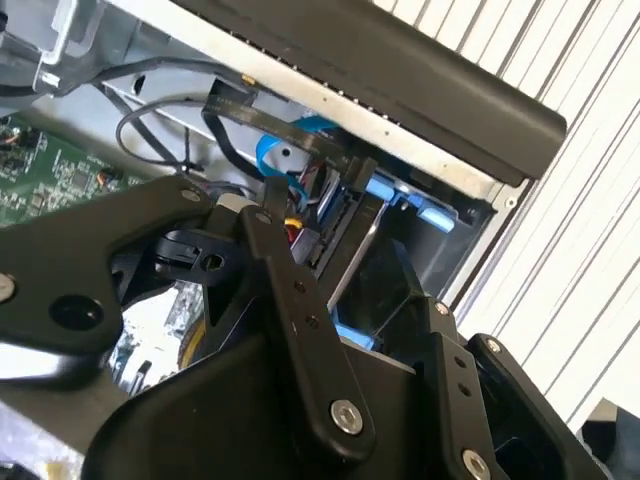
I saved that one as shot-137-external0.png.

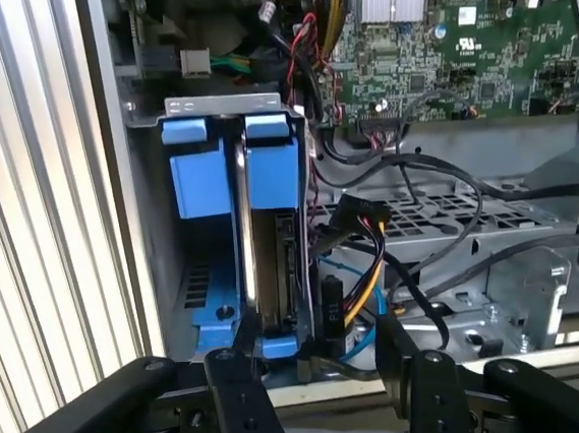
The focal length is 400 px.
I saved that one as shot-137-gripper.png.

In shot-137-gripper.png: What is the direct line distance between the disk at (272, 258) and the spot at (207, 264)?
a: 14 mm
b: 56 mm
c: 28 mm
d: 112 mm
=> d: 112 mm
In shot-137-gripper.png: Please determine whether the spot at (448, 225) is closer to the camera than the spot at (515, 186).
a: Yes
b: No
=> a: Yes
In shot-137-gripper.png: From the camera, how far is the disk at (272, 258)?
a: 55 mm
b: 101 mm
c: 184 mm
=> c: 184 mm
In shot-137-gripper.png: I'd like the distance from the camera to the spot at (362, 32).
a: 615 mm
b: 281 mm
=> b: 281 mm
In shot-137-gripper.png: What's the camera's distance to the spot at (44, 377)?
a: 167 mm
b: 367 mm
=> b: 367 mm
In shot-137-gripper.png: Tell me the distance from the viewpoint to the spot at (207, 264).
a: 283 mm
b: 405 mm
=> a: 283 mm
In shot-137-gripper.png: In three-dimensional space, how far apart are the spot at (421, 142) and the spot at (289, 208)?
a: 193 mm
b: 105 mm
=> a: 193 mm
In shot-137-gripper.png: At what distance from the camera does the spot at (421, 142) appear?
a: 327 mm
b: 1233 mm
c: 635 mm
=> a: 327 mm
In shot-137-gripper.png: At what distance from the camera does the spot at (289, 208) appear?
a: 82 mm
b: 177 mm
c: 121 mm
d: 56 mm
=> b: 177 mm
